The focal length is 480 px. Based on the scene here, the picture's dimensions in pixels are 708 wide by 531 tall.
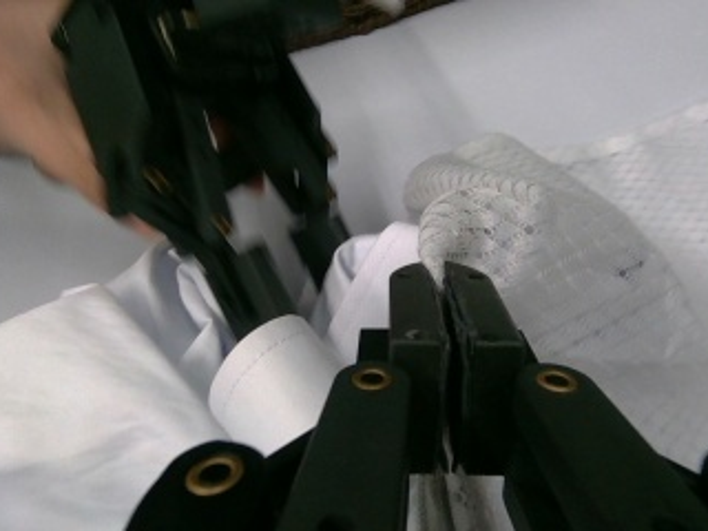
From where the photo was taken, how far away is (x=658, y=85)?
10.79 inches

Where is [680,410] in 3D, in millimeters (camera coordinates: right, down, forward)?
(128, 57, 179)

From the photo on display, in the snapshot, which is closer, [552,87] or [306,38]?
[552,87]

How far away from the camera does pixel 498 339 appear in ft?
0.243

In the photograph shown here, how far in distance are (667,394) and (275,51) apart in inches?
7.92

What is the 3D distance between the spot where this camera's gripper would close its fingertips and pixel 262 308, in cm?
8.2

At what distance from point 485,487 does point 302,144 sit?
148mm

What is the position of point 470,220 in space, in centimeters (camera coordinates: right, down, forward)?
(3.9, -1.5, 15.9)

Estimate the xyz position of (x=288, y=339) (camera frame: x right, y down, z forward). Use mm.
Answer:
(-22, 26, 168)

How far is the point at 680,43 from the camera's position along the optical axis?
0.288m

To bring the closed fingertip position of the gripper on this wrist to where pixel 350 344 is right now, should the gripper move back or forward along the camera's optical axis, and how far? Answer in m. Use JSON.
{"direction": "forward", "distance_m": 0.061}

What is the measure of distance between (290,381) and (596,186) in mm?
191

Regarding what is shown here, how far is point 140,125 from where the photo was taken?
146mm

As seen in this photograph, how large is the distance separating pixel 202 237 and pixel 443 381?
0.114m

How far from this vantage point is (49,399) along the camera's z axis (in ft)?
0.733

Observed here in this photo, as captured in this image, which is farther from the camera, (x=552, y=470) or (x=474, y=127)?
(x=474, y=127)

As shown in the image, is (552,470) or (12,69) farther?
(12,69)

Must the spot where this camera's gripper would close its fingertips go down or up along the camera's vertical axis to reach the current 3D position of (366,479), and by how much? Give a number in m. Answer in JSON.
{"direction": "down", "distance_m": 0.017}

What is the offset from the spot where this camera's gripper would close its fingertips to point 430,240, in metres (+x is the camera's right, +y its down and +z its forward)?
(0.006, -0.014, 0.027)

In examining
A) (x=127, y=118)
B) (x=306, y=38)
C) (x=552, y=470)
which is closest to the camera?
(x=552, y=470)

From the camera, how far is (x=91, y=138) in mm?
162

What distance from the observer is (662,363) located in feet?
0.625

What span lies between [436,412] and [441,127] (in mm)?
237

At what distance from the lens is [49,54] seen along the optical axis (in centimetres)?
16.3

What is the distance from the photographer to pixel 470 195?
0.535 ft

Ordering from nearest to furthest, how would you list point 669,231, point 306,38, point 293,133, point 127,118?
1. point 127,118
2. point 293,133
3. point 669,231
4. point 306,38
